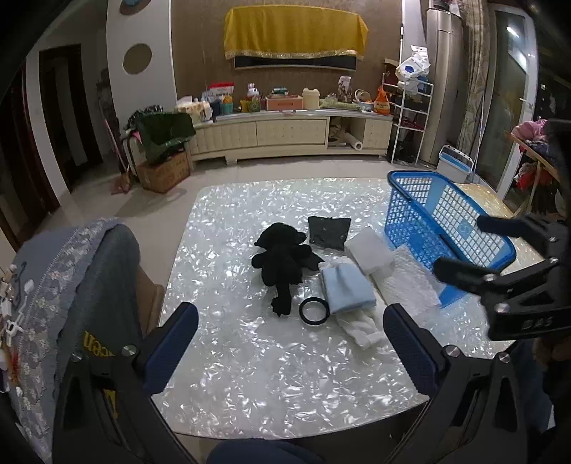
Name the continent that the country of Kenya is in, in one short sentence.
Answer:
Kenya is in Africa.
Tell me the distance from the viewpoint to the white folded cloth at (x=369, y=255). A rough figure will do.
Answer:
36 cm
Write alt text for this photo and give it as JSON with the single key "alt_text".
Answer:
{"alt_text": "A black plush toy, folded cloths and a blue basket on a shiny pale table, with dark gripper jaws at the edges of the view."}
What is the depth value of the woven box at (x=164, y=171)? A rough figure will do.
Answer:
131 cm
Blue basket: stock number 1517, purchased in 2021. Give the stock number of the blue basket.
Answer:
Stock number 1517
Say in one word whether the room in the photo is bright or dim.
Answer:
Bright
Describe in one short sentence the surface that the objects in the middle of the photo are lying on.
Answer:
They are lying on a shiny, pale tabletop with a mottled pattern.
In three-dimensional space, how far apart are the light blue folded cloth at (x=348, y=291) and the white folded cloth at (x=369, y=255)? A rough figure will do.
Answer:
8 cm
